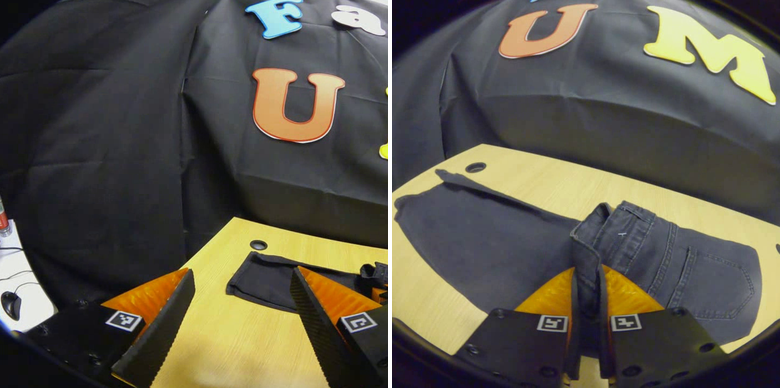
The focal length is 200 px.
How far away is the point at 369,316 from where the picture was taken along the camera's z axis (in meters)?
0.046

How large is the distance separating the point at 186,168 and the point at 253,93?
41.8 centimetres

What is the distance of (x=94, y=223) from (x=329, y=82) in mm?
1010

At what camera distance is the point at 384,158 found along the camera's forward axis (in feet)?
1.319

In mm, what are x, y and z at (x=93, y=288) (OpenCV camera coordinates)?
(-494, 466, 741)

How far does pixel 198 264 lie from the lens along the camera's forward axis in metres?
0.468

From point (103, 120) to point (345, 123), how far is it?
31.98 inches

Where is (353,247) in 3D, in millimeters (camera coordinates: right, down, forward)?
(532, 220, 506)

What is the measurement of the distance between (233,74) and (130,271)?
99.8 cm

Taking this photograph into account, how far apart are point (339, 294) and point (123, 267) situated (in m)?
0.863

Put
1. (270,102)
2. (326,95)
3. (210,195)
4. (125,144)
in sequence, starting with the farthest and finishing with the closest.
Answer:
(210,195), (125,144), (270,102), (326,95)

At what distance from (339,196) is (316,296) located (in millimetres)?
587

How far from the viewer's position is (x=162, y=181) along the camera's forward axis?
0.785m

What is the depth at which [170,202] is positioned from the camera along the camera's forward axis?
823mm

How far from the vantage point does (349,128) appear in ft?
1.498

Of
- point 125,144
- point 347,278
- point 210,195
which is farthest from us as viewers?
point 210,195

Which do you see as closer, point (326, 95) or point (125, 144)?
point (326, 95)

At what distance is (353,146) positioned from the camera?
18.20 inches

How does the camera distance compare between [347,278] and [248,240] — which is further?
[248,240]

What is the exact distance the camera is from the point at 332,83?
0.452 m

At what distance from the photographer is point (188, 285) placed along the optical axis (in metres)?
0.131

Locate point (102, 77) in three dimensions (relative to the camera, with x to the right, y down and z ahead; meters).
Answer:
(-0.369, -0.458, 0.557)

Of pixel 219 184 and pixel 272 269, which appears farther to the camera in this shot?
pixel 219 184
